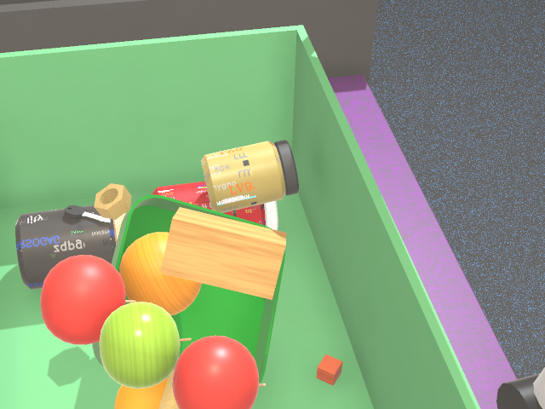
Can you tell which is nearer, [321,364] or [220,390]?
[220,390]

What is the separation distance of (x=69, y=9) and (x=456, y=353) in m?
0.678

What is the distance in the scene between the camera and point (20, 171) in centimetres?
102.7

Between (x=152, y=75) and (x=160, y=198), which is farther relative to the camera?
(x=152, y=75)

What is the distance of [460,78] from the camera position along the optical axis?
247.9cm

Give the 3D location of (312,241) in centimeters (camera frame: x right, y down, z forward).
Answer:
(4.9, 4.5, 102.4)

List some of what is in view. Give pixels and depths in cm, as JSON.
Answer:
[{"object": "block", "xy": [329, 370], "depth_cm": 85.7}, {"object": "key", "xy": [82, 212], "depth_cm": 92.2}]

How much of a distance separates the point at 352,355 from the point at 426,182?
1.283 m

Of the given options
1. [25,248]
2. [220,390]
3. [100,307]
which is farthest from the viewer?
[25,248]

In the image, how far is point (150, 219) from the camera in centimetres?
86.7

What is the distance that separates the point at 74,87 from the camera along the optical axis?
0.964 m

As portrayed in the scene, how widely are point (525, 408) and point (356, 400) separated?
0.227 meters

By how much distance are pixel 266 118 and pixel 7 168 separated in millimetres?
324

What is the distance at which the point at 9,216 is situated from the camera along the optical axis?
1.048 metres

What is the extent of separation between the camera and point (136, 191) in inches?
42.75

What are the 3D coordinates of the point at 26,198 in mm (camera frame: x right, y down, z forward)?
(-310, -7, 1057)

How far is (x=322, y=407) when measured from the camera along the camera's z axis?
2.776 feet

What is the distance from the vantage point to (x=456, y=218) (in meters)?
2.025
